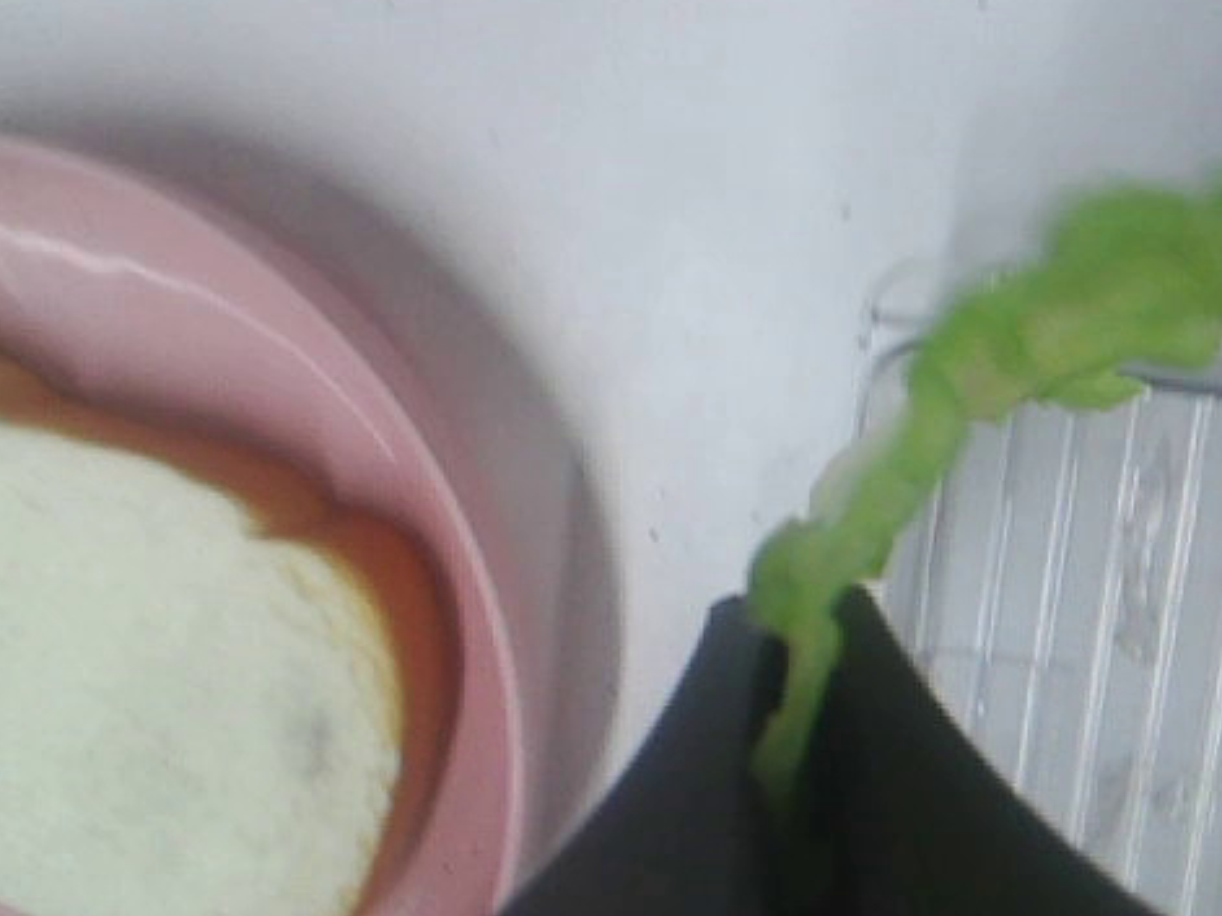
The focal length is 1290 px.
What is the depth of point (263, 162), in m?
0.259
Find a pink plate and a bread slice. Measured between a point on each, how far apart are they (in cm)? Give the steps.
Pink plate: at (141, 299), depth ~ 25.9 cm
Bread slice: at (172, 629), depth ~ 25.0 cm
Offset across the image ~ 6.4 cm
Depth offset = 25.9 - 25.0 = 0.9 cm
Straight-line distance = sqrt(offset across the image**2 + depth offset**2) = sqrt(6.4**2 + 0.9**2) = 6.5 cm
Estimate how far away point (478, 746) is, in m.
0.260
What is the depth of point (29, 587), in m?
0.253
